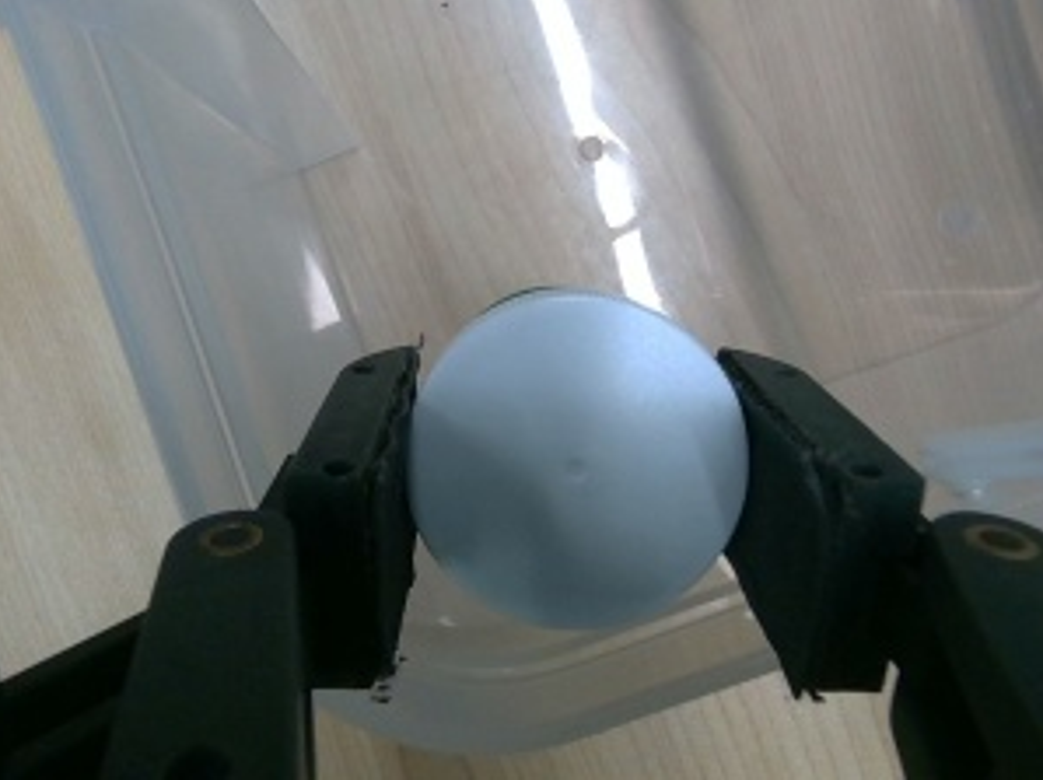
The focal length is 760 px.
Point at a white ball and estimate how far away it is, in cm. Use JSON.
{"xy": [579, 435], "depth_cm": 8.5}
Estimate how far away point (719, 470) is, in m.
0.086
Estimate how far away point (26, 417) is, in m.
0.186
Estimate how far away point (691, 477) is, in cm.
8.6
